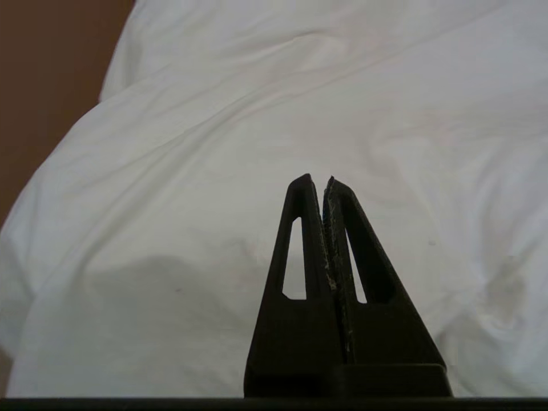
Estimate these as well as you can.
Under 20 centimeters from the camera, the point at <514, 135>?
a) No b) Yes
a
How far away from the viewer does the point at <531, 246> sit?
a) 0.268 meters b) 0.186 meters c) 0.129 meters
a
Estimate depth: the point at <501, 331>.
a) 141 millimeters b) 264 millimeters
b
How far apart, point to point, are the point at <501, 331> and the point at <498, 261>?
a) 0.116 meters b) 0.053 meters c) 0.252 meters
b
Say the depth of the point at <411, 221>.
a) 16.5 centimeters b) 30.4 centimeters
b
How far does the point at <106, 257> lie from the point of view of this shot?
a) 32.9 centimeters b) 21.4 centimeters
a
